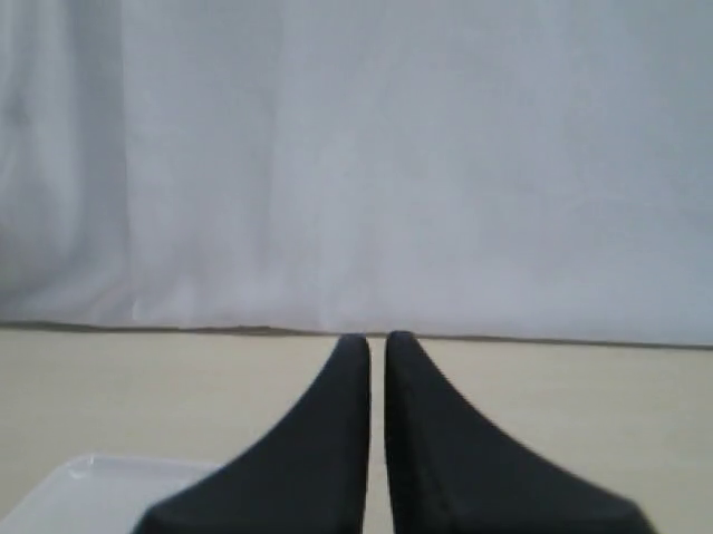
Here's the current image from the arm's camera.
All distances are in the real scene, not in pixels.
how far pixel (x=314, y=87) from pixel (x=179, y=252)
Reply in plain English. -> It's about 0.281 m.
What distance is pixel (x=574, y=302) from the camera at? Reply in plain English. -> The depth is 0.653 m.
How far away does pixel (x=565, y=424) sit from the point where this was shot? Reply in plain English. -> Estimated at 0.525 m.
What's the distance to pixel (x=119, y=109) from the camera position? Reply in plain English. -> Pixel (x=119, y=109) sits about 0.679 m away.
